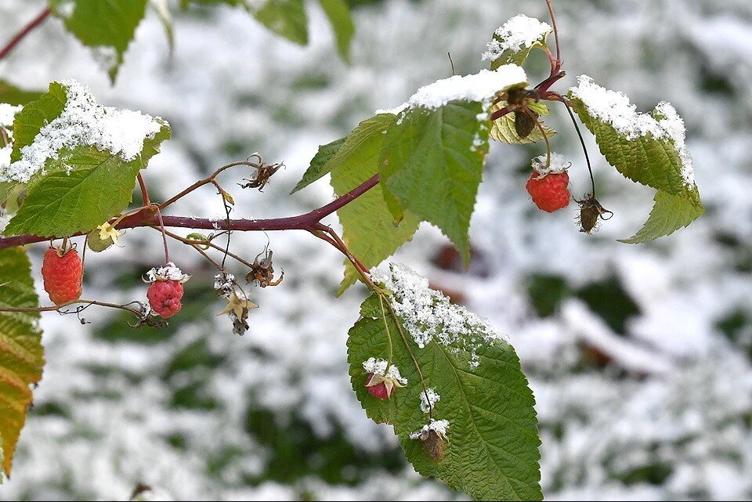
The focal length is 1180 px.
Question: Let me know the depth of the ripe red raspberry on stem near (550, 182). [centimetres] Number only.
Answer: 43.4

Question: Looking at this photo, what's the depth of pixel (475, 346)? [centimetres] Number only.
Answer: 44.3

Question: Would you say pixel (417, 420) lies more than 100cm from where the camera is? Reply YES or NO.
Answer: NO

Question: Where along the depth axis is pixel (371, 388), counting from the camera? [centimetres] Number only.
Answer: 43.3

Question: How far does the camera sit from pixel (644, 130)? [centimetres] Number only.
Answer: 40.0

